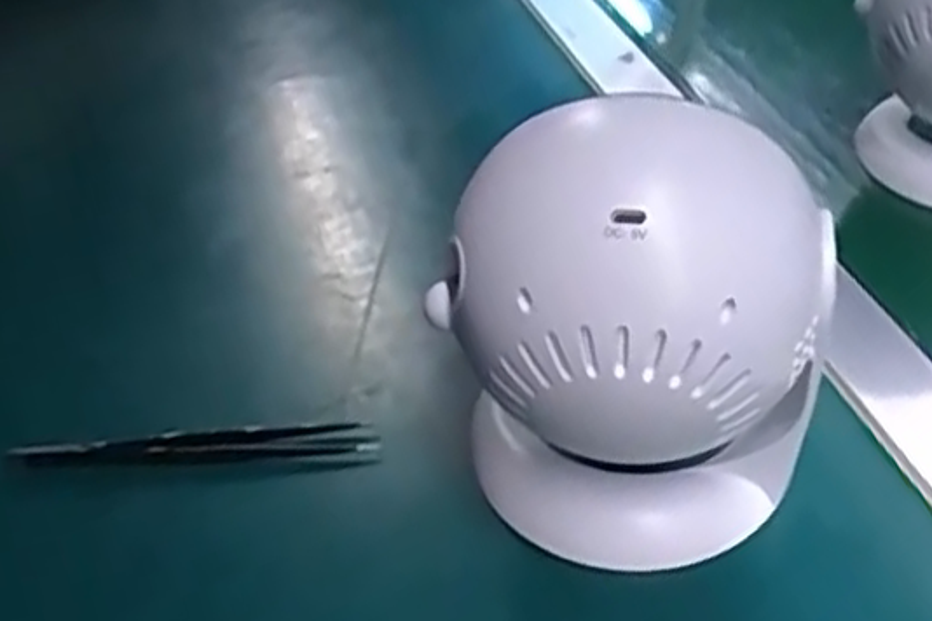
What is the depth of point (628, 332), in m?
0.306
